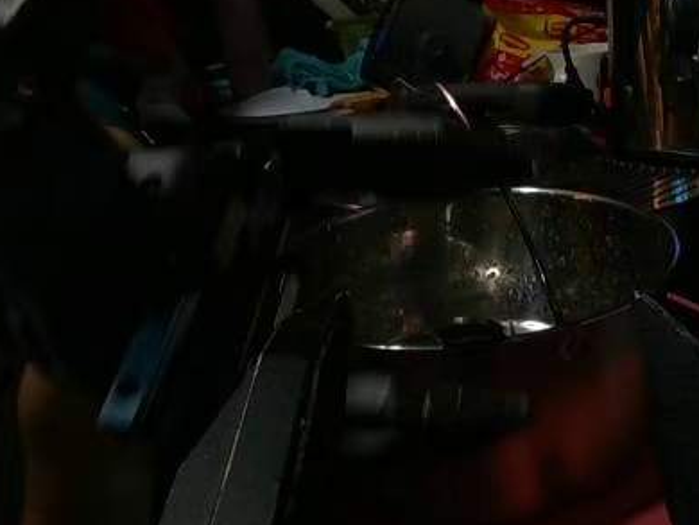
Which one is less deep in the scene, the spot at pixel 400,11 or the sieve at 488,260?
The sieve at 488,260 is in front.
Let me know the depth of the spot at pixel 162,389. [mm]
I'd say 169 mm.
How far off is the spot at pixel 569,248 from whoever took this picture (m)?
About 0.280 m from the camera.
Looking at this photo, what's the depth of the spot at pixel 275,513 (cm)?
It's 7.0 cm away.
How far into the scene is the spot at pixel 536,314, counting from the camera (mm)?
It's 294 mm away.
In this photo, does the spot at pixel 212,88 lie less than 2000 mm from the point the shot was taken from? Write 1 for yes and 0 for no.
1
